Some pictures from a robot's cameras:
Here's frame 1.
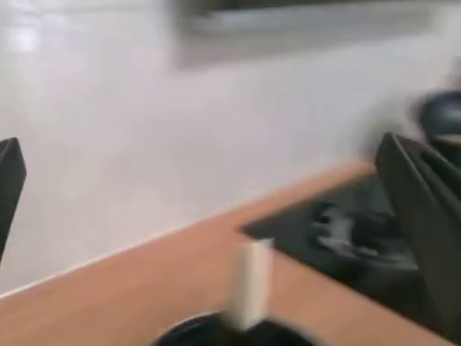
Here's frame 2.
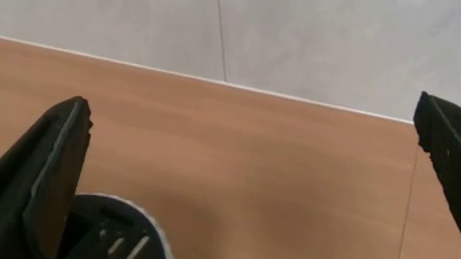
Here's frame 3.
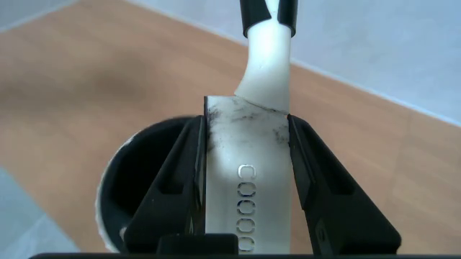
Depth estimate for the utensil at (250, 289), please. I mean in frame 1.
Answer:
approx. 269 mm
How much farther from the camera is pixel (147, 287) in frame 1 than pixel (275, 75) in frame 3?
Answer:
577 mm
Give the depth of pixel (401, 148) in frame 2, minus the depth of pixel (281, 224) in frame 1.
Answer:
-321 mm
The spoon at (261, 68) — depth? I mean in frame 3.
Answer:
approx. 129 mm
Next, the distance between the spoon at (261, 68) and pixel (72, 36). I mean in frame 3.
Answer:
approx. 854 mm
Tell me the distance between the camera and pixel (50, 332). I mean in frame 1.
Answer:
approx. 590 mm
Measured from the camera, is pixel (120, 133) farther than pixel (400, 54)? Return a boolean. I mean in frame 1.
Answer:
false
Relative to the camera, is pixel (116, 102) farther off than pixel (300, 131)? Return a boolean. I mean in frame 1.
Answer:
false
